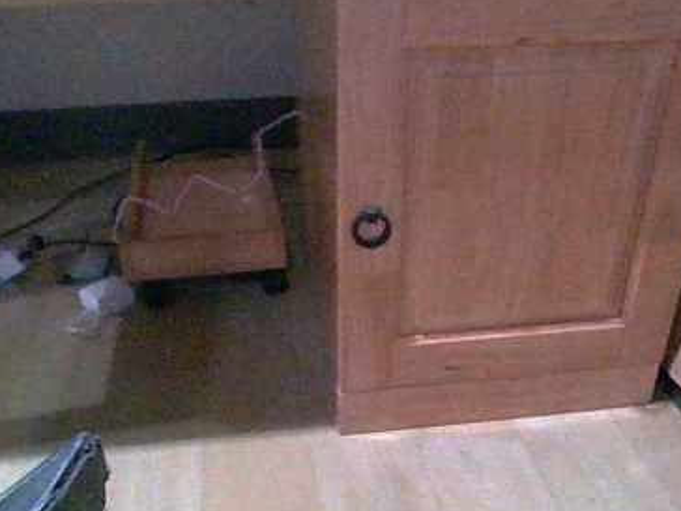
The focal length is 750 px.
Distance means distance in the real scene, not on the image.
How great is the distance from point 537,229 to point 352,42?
0.940 feet

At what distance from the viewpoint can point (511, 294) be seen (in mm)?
839

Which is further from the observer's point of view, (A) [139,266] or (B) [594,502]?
(A) [139,266]

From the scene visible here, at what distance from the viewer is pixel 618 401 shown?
92.0 cm

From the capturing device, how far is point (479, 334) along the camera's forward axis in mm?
855

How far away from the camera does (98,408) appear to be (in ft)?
3.28

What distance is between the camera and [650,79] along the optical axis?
0.76 meters

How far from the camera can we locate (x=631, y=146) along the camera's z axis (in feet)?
2.58

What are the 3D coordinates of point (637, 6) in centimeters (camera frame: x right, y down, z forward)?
(28.2, -23.6, 71.7)

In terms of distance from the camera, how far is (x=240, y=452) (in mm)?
911

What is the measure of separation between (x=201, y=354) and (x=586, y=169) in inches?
23.78

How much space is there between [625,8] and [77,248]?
40.43 inches

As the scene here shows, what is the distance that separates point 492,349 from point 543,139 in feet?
0.82

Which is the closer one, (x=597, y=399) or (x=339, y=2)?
(x=339, y=2)

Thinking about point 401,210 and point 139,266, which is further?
point 139,266

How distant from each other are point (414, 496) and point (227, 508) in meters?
0.21

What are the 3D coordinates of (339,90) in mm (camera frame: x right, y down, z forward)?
(-1, -156, 720)

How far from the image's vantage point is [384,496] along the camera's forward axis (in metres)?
0.83

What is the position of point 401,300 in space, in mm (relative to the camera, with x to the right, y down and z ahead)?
(67, 50, 826)

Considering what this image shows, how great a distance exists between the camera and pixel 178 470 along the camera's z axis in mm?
883

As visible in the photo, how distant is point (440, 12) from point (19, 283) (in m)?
0.92
